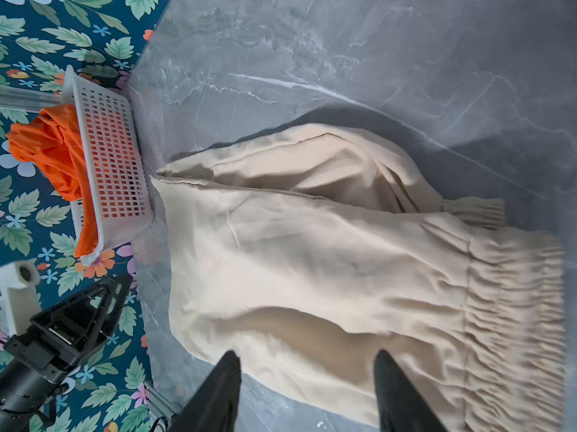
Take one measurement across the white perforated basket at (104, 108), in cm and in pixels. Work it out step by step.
Physical size ~ 31.2 cm
Edge pixels: (98, 85), (118, 245)
Apparent size = sqrt((118 - 98)**2 + (245 - 85)**2) = 161 px
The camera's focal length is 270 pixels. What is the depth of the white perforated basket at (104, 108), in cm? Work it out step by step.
Distance from the camera = focal length * physical size / apparent size = 270 * 31.2 / 161 = 52.3 cm
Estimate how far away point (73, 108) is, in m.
0.52
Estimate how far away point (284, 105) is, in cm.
28.5
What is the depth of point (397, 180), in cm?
19.4
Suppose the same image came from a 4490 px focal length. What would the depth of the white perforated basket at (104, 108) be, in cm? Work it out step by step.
Distance from the camera = focal length * physical size / apparent size = 4490 * 31.2 / 161 = 870.1 cm
